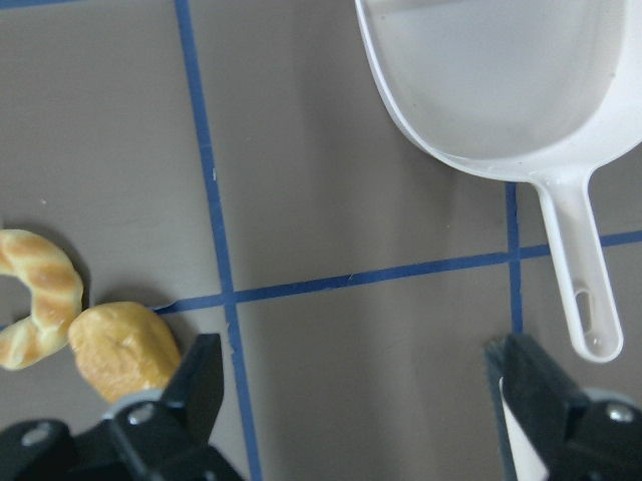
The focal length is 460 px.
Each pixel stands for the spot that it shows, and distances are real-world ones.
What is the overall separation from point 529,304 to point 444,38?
22.4 centimetres

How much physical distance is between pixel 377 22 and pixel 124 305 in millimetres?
285

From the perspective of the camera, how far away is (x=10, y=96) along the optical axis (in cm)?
33.4

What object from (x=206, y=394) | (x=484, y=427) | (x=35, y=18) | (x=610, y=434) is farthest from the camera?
(x=484, y=427)

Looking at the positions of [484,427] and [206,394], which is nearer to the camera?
[206,394]

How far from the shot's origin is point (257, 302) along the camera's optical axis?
36.2 cm

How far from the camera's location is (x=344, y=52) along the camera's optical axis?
355 millimetres

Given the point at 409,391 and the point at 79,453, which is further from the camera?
the point at 409,391

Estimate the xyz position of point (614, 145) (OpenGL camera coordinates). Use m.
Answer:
(0.224, 0.073, -0.359)

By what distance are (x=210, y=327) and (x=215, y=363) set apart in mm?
236

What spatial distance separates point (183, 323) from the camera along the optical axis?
35.7cm

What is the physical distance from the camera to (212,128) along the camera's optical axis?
1.147 ft

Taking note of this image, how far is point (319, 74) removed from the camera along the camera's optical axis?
1.162 feet

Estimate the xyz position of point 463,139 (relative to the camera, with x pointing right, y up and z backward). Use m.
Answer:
(0.110, 0.079, -0.369)

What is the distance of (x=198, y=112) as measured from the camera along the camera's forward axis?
34.8cm

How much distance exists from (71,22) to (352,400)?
356mm

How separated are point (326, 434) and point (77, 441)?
0.303m

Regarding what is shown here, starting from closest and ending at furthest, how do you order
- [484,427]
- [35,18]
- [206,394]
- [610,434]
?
[610,434]
[206,394]
[35,18]
[484,427]

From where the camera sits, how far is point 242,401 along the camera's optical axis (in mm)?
367

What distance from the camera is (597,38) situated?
369mm

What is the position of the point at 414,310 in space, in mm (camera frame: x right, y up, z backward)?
(72, -57, -375)

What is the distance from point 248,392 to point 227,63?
0.254 meters

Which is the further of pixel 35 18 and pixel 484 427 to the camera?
pixel 484 427
